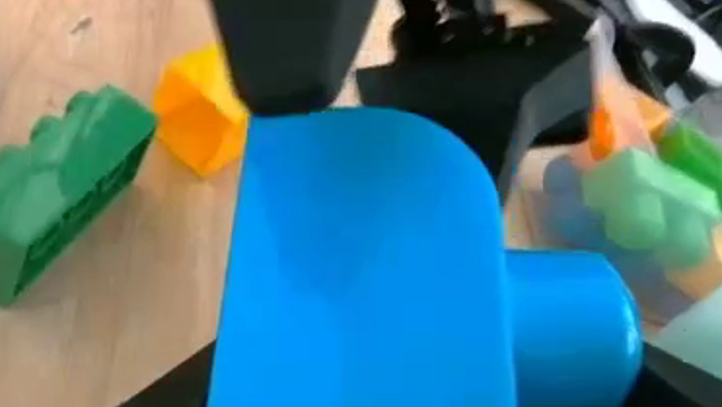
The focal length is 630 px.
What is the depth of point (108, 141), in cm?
17.7
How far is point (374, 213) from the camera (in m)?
0.084
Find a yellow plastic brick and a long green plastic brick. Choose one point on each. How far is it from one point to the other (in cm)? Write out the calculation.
Yellow plastic brick: at (197, 106), depth ≈ 21.3 cm
Long green plastic brick: at (24, 209), depth ≈ 15.3 cm
Difference across the image ≈ 4.6 cm
Depth difference = 21.3 - 15.3 = 6.0 cm
Total distance = sqrt(difference across the image^2 + depth difference^2) = sqrt(4.6^2 + 6.0^2) = 7.6 cm
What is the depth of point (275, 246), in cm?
8.2
